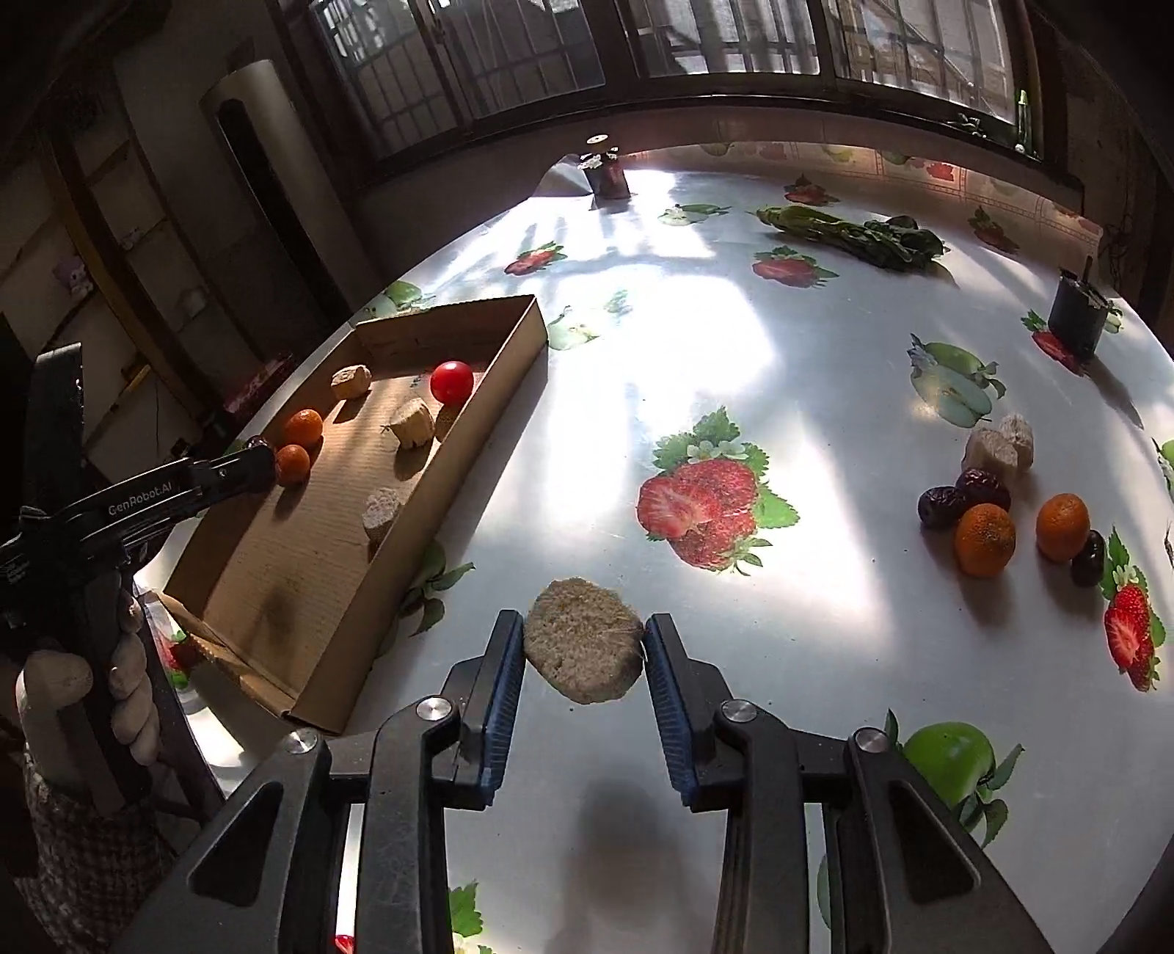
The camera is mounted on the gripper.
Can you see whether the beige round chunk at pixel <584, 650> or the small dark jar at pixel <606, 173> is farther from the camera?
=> the small dark jar
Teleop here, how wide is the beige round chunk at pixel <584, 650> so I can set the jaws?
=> 3.4 cm
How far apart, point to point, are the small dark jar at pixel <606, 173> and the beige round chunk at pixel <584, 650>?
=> 66.7 cm
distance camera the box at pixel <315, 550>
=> 24.5 cm
